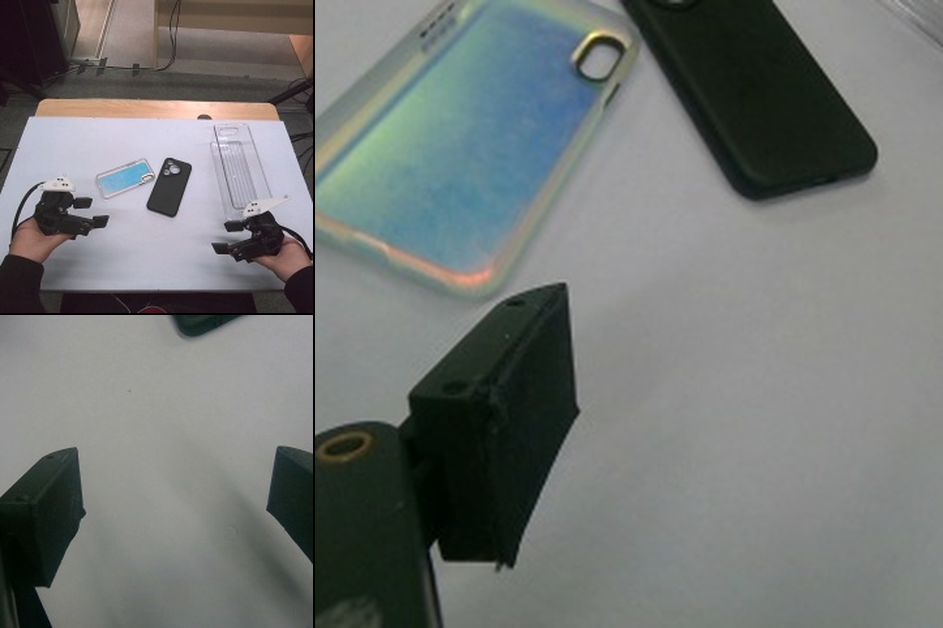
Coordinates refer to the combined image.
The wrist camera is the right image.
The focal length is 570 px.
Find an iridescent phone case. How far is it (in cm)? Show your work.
Pixel: (449, 139)
Edge pixels: (371, 70), (564, 183)
Span in the image = √((564 − 371)² + (183 − 70)²) = 224 px
Real span ≈ 8.1 cm
Distance = focal length × real span ÷ span in the image = 570 × 8.1 ÷ 224 = 20.6 cm
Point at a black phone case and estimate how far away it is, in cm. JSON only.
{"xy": [758, 85], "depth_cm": 25.2}
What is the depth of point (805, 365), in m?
0.20
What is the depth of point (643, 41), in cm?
25.7
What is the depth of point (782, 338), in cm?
20.6
